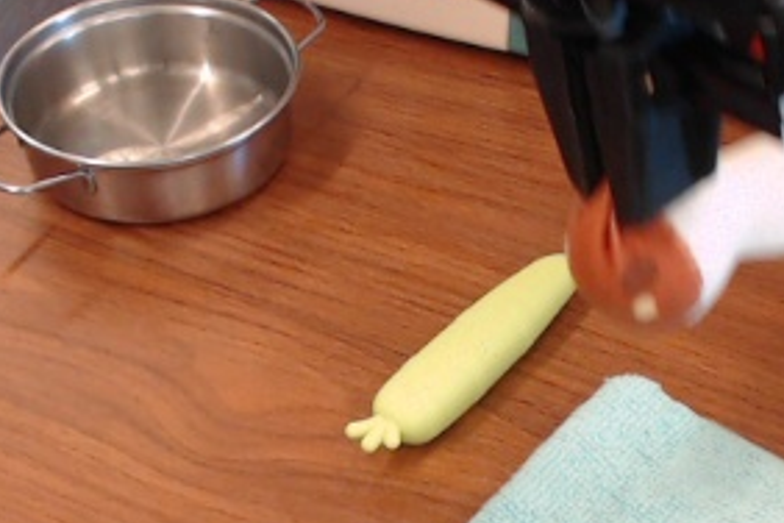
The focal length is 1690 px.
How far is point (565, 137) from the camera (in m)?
0.383
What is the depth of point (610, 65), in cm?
34.8
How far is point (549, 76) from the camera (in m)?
0.371
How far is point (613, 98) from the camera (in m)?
0.355
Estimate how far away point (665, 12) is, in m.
0.343
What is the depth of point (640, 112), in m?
0.350
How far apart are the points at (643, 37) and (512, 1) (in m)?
0.052
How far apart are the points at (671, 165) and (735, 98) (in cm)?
4.1
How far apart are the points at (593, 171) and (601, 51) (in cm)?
4.1
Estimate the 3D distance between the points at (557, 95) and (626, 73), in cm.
3.1
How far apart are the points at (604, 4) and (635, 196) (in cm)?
4.2
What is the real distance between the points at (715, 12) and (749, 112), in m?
0.023
